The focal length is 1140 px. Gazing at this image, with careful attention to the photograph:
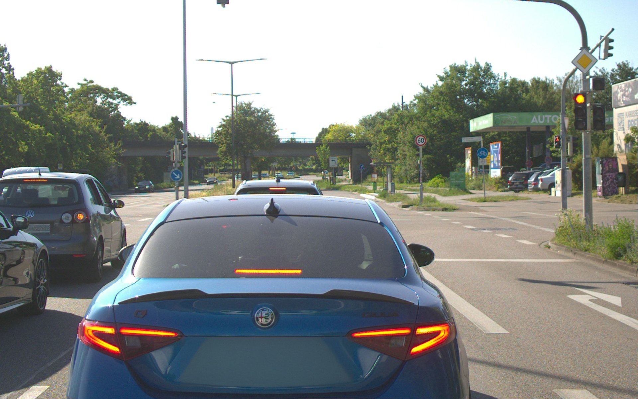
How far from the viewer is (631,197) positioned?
5381 cm

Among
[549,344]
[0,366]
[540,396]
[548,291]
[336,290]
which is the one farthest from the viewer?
[548,291]

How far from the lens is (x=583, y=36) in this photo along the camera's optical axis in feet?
80.8

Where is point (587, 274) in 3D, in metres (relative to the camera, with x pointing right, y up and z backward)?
(4.39, -1.28, -18.48)

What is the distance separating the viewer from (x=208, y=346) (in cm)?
457

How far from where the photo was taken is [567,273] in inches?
733

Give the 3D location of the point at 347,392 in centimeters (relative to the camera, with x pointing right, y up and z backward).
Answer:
(12, -79, -463)

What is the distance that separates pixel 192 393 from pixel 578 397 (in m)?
4.20

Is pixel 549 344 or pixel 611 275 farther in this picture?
pixel 611 275

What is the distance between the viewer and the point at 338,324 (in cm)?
461

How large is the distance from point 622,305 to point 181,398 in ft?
34.5

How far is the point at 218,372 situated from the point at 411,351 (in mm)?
792

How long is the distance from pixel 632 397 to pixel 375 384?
4.18 m

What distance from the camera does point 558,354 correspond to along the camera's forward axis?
10.1 metres

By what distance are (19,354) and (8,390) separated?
1674 mm

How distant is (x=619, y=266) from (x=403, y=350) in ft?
51.4

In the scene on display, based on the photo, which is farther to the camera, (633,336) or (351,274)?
(633,336)

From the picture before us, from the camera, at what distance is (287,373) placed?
4647 mm

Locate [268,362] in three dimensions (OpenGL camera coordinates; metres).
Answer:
(-0.19, -0.67, -4.59)

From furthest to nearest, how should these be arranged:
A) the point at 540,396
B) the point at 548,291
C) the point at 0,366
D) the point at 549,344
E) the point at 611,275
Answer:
the point at 611,275 → the point at 548,291 → the point at 549,344 → the point at 0,366 → the point at 540,396

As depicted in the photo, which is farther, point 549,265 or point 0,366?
point 549,265

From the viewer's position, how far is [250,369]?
4556 mm

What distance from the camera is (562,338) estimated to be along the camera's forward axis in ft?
36.2
